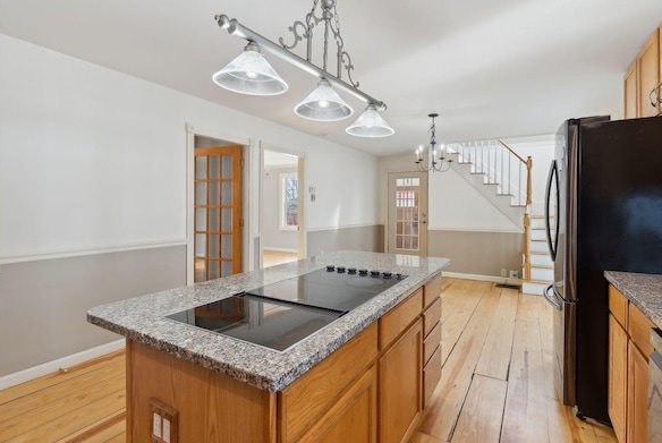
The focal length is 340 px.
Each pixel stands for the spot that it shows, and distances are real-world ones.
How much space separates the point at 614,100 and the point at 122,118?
4.64 meters

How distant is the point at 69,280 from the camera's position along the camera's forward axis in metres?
2.65

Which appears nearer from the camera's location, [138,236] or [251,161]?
[138,236]

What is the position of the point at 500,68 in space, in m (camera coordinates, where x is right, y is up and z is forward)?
(1.36, 1.23, 2.67)

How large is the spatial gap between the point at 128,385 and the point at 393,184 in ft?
20.8

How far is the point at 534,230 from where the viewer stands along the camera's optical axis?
17.4 feet

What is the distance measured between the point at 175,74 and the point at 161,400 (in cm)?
269

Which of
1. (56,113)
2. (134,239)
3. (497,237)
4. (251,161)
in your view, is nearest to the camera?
(56,113)

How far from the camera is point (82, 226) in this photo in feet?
8.85

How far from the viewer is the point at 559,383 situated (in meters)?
2.21

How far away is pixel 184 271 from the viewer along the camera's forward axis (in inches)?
136

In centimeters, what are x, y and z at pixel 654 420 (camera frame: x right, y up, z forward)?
(116, -71, 121)

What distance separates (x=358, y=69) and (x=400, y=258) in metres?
1.55

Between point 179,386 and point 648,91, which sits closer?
point 179,386

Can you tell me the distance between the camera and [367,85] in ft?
9.92

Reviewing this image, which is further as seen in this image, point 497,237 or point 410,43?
point 497,237

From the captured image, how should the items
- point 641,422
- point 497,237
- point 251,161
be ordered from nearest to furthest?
point 641,422 → point 251,161 → point 497,237

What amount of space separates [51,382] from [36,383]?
89 mm

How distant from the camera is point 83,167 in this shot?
8.80 feet

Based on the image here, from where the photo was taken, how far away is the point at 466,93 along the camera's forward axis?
3255mm

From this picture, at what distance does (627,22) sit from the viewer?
201cm

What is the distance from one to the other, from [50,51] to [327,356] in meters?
3.02

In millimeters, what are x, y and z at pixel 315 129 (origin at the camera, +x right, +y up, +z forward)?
(-216, 1319, 4820)
